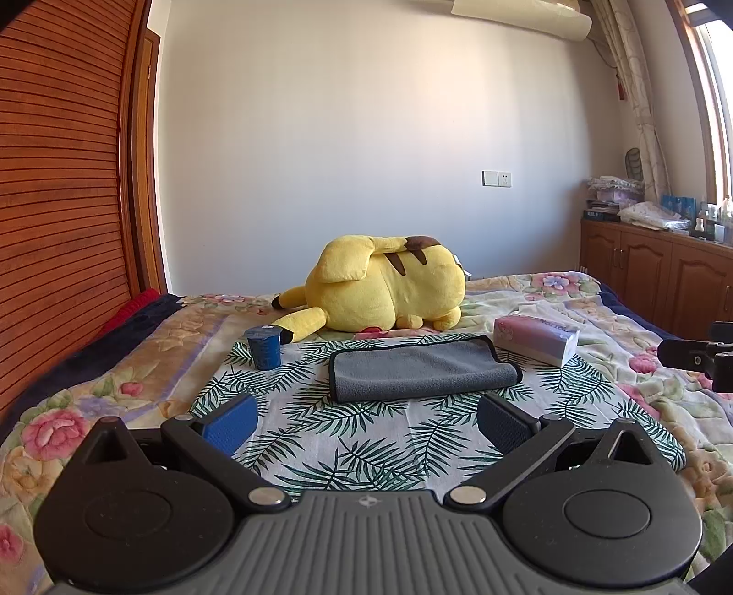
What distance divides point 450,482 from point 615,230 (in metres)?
1.72

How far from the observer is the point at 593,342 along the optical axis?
0.64m

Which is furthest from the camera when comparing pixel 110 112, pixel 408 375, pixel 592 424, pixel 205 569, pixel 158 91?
pixel 158 91

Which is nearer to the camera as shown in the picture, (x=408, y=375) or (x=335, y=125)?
(x=408, y=375)

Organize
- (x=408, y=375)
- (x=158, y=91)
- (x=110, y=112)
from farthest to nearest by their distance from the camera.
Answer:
(x=158, y=91), (x=110, y=112), (x=408, y=375)

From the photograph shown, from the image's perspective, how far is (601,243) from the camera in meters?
1.52

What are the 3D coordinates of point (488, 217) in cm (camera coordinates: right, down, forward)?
(63.2, -53.6, 170.0)

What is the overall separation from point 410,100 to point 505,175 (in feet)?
2.10

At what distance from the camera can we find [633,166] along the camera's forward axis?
145.4cm

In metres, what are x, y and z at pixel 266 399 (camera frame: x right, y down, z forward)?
(-0.153, 0.122, 0.478)

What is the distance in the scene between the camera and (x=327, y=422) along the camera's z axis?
412mm

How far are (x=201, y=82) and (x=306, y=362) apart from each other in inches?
70.95

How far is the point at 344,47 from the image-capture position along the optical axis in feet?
4.53

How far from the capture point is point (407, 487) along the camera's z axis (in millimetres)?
309

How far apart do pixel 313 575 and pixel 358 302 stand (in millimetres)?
704

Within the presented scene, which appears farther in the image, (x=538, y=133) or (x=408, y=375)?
(x=538, y=133)

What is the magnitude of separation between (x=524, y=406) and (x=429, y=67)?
1761 millimetres

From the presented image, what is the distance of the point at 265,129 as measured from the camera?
59.91 inches

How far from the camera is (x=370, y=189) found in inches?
65.05

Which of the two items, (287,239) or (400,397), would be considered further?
(287,239)

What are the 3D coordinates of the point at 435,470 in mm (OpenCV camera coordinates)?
(69, 162, 331)

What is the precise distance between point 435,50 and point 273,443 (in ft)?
6.36

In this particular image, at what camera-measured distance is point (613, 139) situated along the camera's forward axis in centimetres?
150.4
